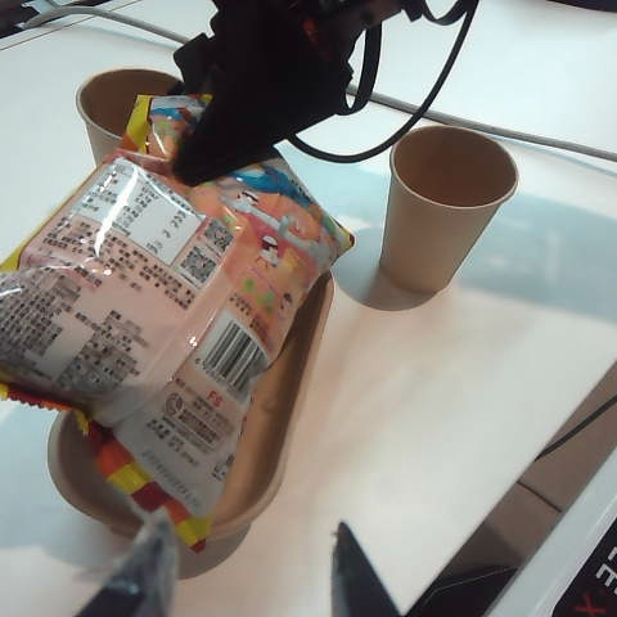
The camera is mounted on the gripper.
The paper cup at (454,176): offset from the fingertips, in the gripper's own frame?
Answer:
Right 4.0 in / down 1.2 in / forward 12.5 in
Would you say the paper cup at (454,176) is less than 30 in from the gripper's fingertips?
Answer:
Yes
